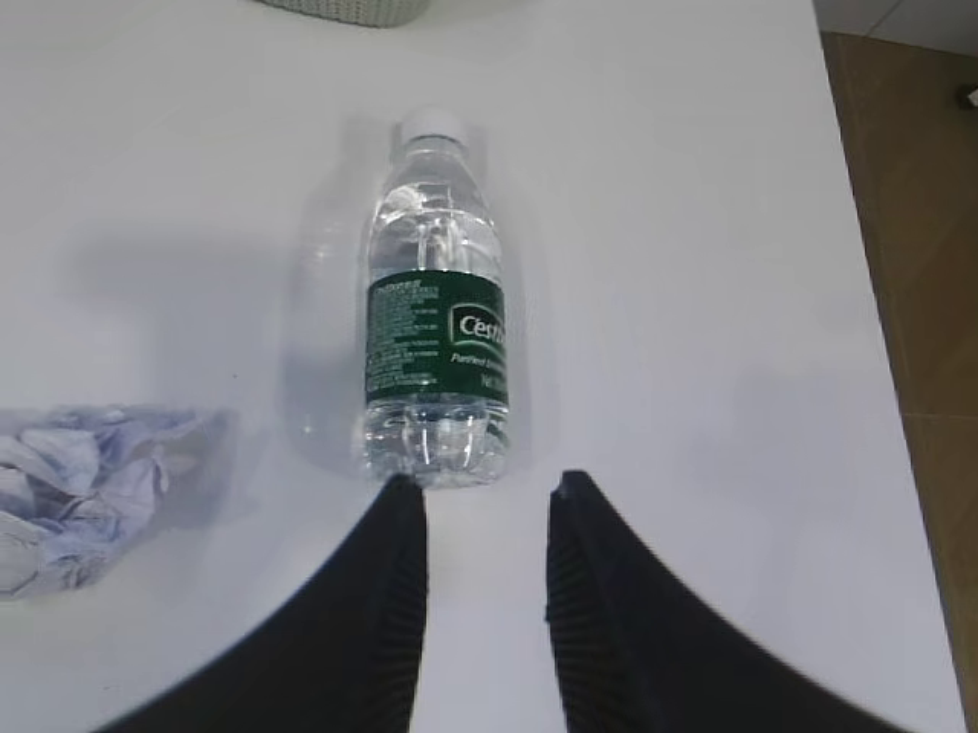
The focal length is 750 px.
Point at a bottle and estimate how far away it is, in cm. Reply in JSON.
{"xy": [436, 319], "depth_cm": 30.2}
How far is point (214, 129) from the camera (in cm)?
37.5
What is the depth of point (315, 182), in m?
0.376
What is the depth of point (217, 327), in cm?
34.1
